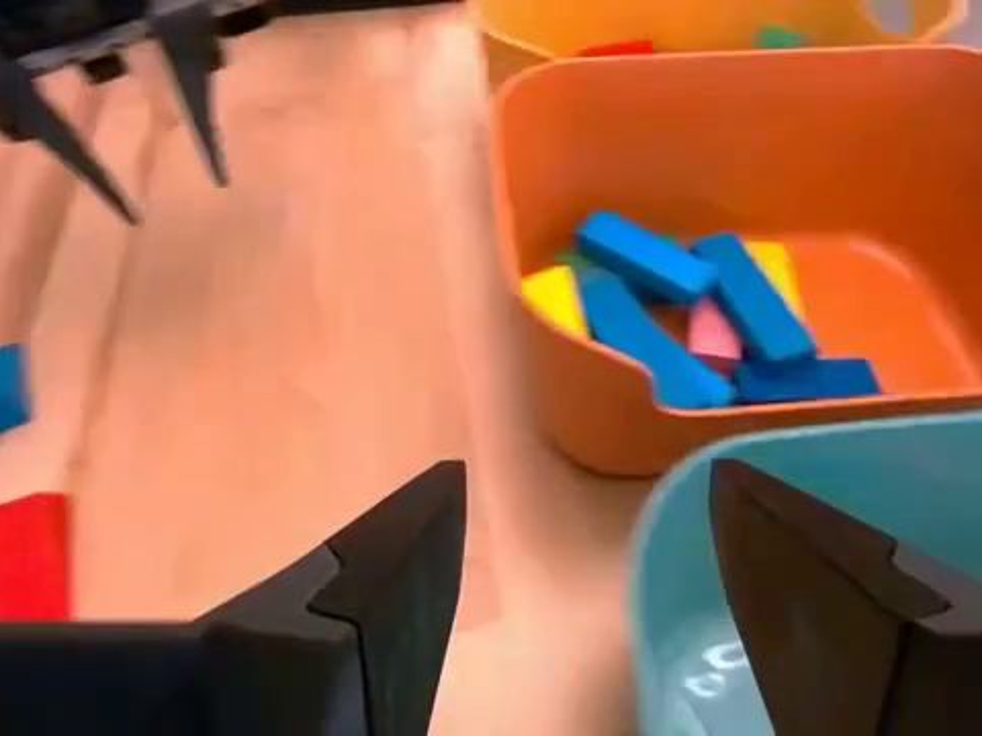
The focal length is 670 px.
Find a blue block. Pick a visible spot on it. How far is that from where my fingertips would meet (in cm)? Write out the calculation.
Where the fingertips would meet: pixel (592, 485), depth: about 10.9 cm
Blue block: pixel (633, 252), depth: about 35.3 cm
Ahead = object depth - fingertip depth = 35.3 - 10.9 = 24.4 cm
Right of the fingertips: about 4.5 cm
Down from the fingertips: about -8.2 cm
Straight-line distance = sqrt(ahead^2 + right^2 + down^2) = sqrt(24.4^2 + 4.5^2 + (-8.2)^2) = 26.1 cm
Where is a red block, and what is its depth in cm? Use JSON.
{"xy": [23, 528], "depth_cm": 28.3}
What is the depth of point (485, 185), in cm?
44.9
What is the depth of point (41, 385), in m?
0.348
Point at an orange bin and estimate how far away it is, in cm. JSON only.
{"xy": [856, 154], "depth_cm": 36.8}
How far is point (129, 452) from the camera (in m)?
0.324
